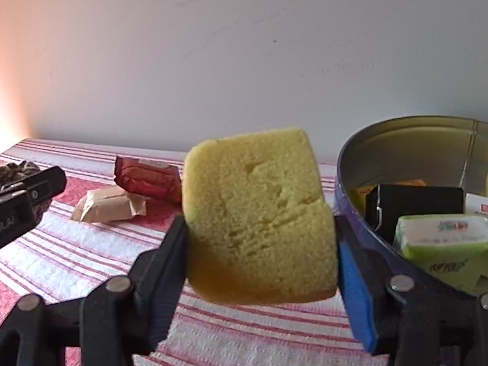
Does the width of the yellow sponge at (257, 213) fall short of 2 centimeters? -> No.
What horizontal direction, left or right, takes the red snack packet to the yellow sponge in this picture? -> right
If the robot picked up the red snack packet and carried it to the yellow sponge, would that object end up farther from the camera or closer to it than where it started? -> closer
